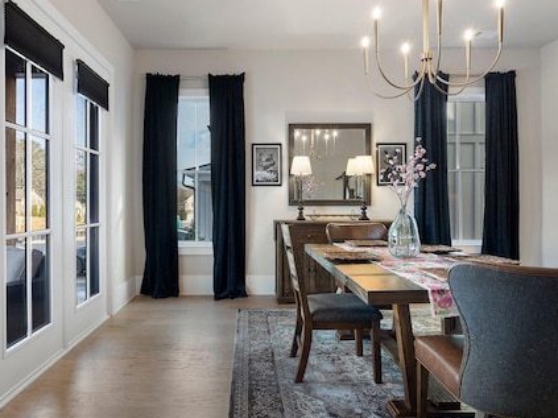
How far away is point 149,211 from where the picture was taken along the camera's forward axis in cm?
486

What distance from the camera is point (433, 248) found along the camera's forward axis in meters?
3.19

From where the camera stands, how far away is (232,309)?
14.5 feet

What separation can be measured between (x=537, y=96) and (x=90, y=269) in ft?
18.2

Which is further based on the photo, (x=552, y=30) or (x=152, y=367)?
(x=552, y=30)

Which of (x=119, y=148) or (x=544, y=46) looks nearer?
(x=119, y=148)

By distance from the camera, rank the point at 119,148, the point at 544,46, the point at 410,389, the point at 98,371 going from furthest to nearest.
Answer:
the point at 544,46 > the point at 119,148 > the point at 98,371 > the point at 410,389

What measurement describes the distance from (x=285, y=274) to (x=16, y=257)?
2885mm

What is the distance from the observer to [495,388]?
5.26ft

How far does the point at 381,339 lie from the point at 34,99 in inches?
114

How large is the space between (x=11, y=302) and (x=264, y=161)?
3.26 meters

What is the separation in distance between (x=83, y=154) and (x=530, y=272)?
3.39 meters

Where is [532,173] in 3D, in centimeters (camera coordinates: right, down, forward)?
(308, -44, 529)

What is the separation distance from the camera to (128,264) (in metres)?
4.73

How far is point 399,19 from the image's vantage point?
422 centimetres

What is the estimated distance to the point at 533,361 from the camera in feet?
5.09

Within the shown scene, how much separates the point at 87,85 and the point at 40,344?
2.11m

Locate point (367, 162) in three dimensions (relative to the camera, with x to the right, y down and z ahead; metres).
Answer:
(1.01, -0.54, 4.87)

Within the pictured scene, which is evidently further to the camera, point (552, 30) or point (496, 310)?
point (552, 30)

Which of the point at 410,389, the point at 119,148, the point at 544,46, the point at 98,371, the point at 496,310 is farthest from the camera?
the point at 544,46

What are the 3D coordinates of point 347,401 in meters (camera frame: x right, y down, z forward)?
(0.38, 1.10, 2.42)

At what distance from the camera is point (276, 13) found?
4.00 meters

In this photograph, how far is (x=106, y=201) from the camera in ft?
13.1
